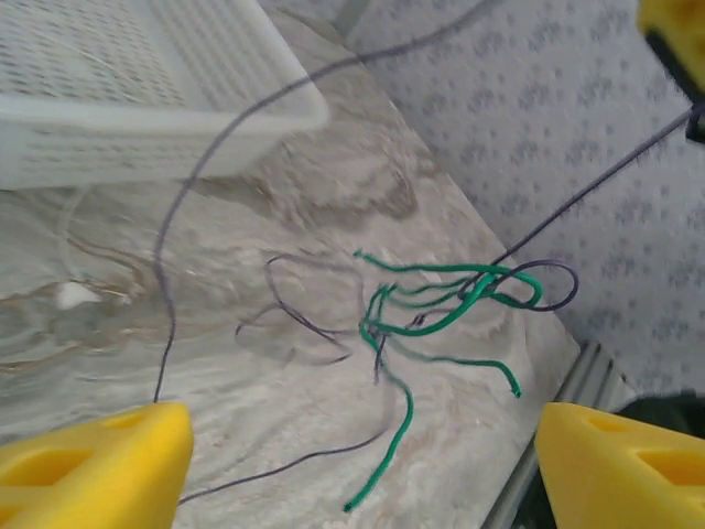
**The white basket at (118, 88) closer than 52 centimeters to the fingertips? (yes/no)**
Yes.

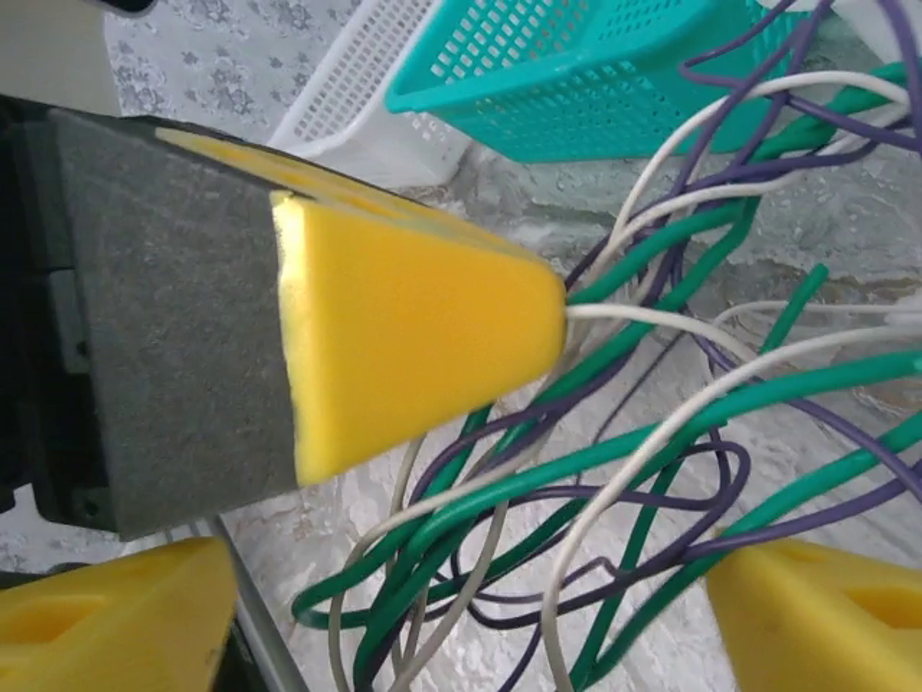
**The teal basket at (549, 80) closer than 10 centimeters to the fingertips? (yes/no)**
No.

